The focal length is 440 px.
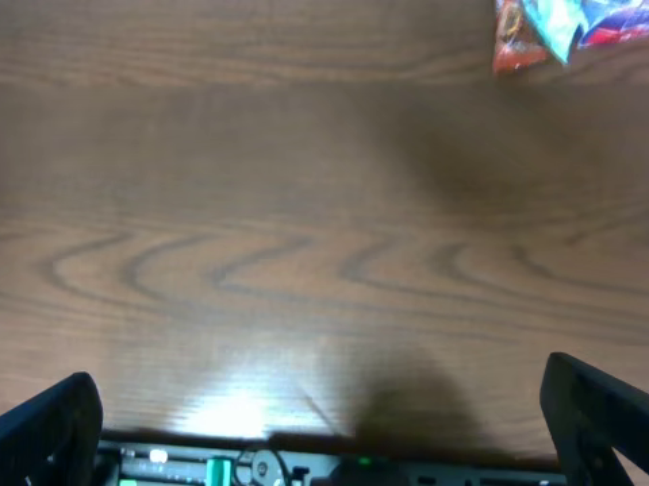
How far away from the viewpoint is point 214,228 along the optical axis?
46.5 centimetres

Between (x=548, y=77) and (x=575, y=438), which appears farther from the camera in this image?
(x=548, y=77)

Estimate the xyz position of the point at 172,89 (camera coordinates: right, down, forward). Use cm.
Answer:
(-17.7, -17.8, 50.1)

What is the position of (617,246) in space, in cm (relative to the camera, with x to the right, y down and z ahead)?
(28.8, 0.3, 44.0)

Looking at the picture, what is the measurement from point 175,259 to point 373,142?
247 millimetres

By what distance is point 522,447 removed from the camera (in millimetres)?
408

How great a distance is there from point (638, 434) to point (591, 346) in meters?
0.414

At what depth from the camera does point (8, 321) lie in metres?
0.457

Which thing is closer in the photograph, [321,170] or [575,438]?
[575,438]

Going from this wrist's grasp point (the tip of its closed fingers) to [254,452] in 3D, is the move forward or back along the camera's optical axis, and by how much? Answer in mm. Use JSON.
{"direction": "forward", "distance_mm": 310}

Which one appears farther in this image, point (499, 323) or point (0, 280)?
point (0, 280)

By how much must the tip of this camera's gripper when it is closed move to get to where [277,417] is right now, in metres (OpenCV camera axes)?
(-0.042, 0.135, 0.329)

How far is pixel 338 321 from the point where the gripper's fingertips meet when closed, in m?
0.348

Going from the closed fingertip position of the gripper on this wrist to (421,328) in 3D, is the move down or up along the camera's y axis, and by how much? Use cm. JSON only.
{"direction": "down", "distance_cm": 5.0}

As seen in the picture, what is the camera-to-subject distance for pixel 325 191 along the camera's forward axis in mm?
467

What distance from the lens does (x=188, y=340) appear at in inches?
17.44

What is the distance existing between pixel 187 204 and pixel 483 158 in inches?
12.57

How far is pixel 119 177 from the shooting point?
1.585 feet

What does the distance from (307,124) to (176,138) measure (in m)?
0.149

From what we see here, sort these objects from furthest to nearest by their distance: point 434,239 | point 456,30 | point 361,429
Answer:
point 456,30 → point 434,239 → point 361,429

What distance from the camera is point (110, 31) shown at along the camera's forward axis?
0.522 metres

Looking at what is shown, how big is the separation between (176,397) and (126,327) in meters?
0.090

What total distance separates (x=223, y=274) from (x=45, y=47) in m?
0.370

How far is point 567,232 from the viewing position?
44.6cm

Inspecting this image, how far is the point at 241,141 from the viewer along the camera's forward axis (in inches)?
19.04

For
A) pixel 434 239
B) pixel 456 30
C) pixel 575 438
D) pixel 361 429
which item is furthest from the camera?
pixel 456 30

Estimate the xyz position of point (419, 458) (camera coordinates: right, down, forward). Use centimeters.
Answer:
(8.8, 20.1, 41.0)
